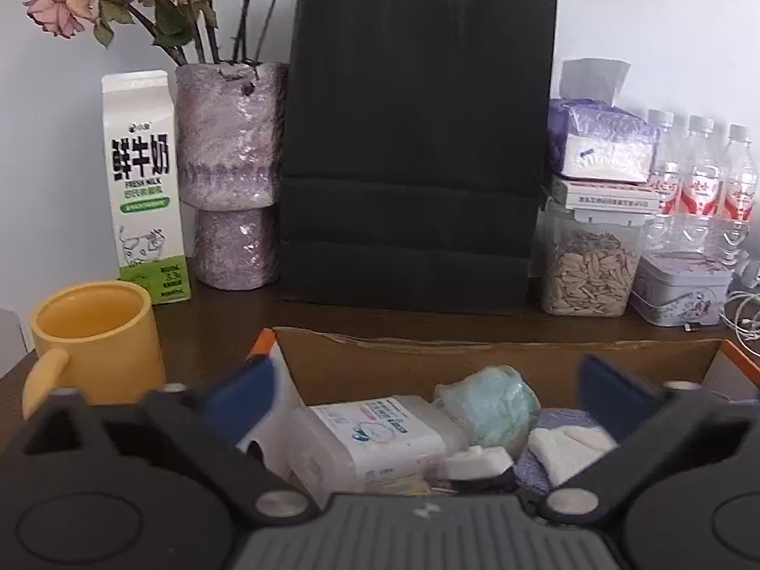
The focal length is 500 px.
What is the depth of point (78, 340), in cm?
24.7
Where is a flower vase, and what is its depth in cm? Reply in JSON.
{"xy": [230, 108], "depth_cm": 44.0}
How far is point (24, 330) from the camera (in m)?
0.65
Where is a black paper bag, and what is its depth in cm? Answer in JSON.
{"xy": [418, 90], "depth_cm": 45.5}
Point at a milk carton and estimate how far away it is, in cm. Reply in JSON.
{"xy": [137, 102], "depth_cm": 40.0}
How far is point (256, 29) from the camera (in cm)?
50.4
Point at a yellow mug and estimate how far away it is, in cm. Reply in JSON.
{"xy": [104, 337], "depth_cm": 25.8}
